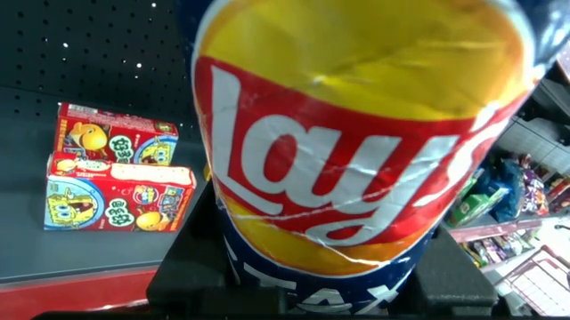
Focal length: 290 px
Q1. How far from the camera would you say the red boxes at (116, 200) is? Answer in millimeters. A rough figure will do. Spell it out.
A1. three hundred thirty-three millimetres

Q2. How far from the camera would you say pixel (82, 199) is? Answer in millimeters. A rough figure will do. Spell it out.
A2. three hundred sixteen millimetres

Q3. How far from the camera would you say pixel (488, 251) is? Answer in millimeters. A rough figure will do. Spell it out.
A3. one thousand five hundred sixty-one millimetres

Q4. How far from the camera would you say pixel (140, 172) is? Answer in millimeters. A rough figure will do. Spell it out.
A4. three hundred forty-three millimetres

Q5. How far from the camera would you say pixel (63, 66) is? Answer in millimeters. A rough figure will do. Spell it out.
A5. four hundred thirty millimetres

Q6. How far from the camera would you say pixel (476, 245) is? Answer in millimeters. A rough figure will do. Spell it out.
A6. one thousand five hundred thirty-one millimetres

Q7. When you look at this photo, can you tell me which of the two, pixel (115, 100) or pixel (546, 292), is positioned farther away from the camera that took it?
A7. pixel (546, 292)

